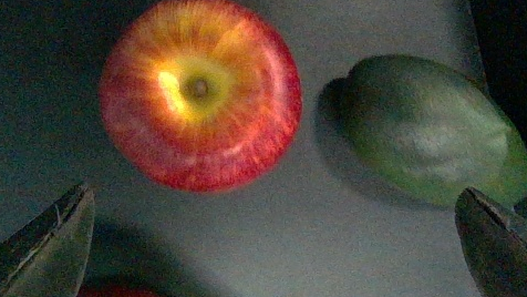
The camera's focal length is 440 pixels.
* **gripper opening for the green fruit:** 5.6 centimetres.
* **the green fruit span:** 9.1 centimetres.
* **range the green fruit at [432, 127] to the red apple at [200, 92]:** 9.6 centimetres.
